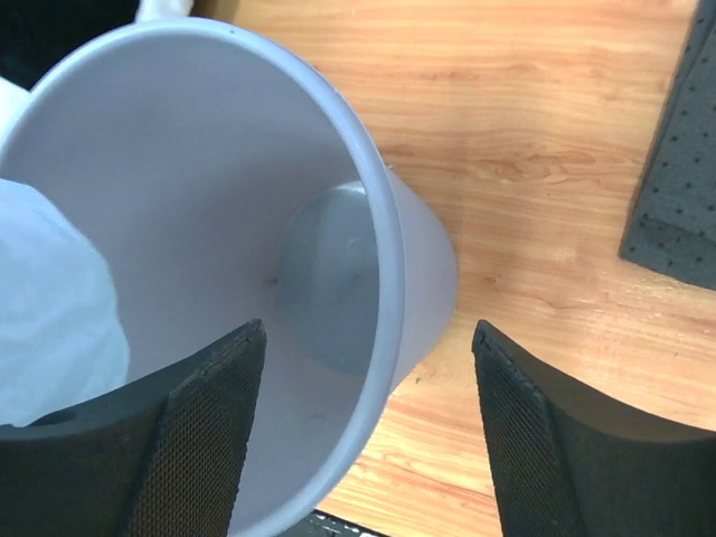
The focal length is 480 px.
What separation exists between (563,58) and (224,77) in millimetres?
305

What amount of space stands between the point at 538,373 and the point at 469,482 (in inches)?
15.05

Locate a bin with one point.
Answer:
(423, 269)

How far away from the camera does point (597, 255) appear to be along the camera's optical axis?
0.39 m

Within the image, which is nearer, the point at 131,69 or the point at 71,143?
the point at 131,69

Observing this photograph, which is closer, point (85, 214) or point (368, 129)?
point (85, 214)

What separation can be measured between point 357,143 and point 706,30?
34.1 cm

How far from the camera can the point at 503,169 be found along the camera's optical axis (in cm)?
42.5

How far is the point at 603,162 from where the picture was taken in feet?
1.29

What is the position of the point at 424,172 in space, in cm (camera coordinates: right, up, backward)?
(6.4, 9.1, -45.2)

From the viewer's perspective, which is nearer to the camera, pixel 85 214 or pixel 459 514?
pixel 85 214

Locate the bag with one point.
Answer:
[6,313]

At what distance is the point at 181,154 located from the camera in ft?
1.02

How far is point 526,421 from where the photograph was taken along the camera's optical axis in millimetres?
89

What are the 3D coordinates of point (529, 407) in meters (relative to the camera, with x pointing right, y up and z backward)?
(0.032, -0.026, -0.088)

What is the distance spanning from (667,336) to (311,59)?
0.42 m

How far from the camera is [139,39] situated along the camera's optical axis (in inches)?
8.76

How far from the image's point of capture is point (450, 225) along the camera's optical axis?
17.39 inches

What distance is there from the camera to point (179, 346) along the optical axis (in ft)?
1.13
